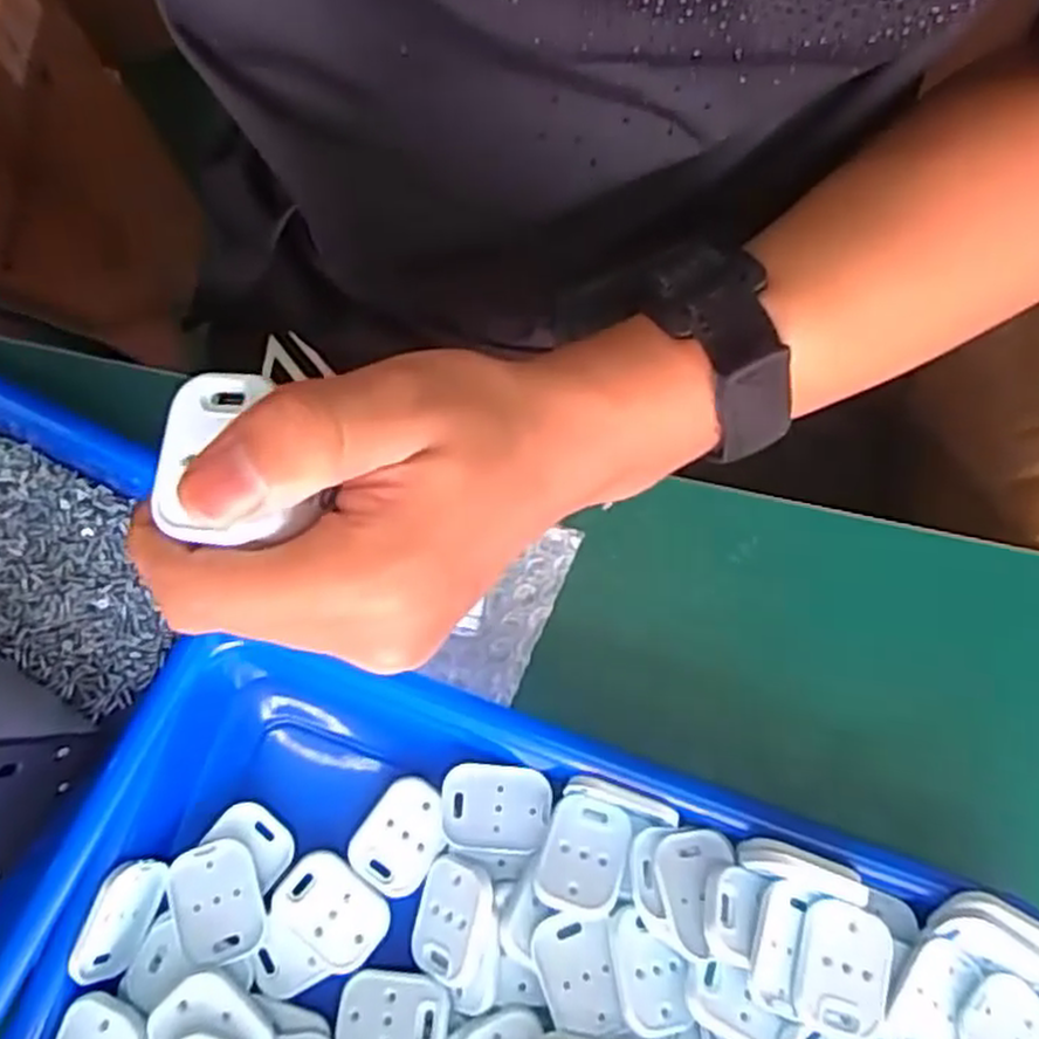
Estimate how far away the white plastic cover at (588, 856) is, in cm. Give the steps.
Edge pixels: (598, 799), (565, 912)
True size ~ 4.1 cm
Apparent size = sqrt((598 - 565)**2 + (912 - 799)**2) = 118 px
Focal length ~ 870 px
Depth = focal length * true size / apparent size = 870 * 4.1 / 118 = 30.2 cm
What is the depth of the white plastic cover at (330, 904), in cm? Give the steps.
Edge pixels: (291, 869), (376, 948)
True size ~ 4.1 cm
Apparent size = sqrt((376 - 291)**2 + (948 - 869)**2) = 116 px
Depth = focal length * true size / apparent size = 870 * 4.1 / 116 = 30.7 cm
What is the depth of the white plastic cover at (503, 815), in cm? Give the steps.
Edge pixels: (441, 809), (551, 809)
True size ~ 4.0 cm
Apparent size = 551 - 441 = 110 px
Depth = focal length * true size / apparent size = 870 * 4.0 / 110 = 31.6 cm
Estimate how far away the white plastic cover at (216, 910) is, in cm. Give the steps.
Edge pixels: (200, 845), (233, 961)
True size ~ 4.2 cm
Apparent size = sqrt((233 - 200)**2 + (961 - 845)**2) = 121 px
Depth = focal length * true size / apparent size = 870 * 4.2 / 121 = 30.2 cm
